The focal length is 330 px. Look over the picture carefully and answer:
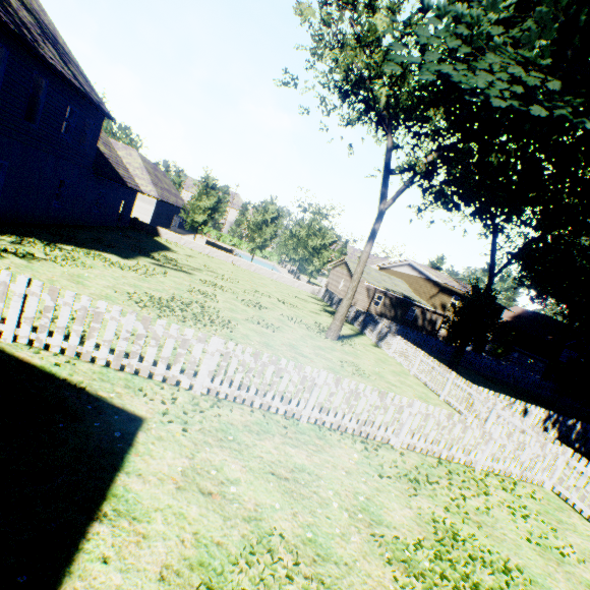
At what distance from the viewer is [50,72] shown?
46.7 feet

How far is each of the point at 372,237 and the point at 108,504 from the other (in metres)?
15.2

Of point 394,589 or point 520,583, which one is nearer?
point 394,589

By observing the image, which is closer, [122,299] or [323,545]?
[323,545]

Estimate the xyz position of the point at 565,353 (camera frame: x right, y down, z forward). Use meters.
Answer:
(44.69, 9.75, 53.49)

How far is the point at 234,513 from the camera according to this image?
4.23 metres

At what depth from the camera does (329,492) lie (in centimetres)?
533

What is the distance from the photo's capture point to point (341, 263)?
5124 cm

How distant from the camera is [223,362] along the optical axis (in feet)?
22.0

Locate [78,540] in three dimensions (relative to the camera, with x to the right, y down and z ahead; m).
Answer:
(-2.18, 2.48, 3.21)

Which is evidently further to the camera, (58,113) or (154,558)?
(58,113)

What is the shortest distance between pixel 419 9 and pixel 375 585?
18604 millimetres

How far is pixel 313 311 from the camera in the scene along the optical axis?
78.6ft

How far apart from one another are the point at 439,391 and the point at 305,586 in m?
12.1

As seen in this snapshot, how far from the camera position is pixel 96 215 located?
23096 millimetres

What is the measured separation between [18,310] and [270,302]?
1510 centimetres

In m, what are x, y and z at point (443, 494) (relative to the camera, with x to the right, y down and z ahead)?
(3.04, 4.10, 6.53)

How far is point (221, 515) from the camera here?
13.5 ft

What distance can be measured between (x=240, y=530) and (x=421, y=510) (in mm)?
3640

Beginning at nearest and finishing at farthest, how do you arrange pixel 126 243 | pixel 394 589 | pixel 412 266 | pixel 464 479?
pixel 394 589
pixel 464 479
pixel 126 243
pixel 412 266

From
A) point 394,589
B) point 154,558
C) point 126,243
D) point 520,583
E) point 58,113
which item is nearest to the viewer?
point 154,558

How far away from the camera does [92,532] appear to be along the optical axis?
333 cm

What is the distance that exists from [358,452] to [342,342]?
1026 cm
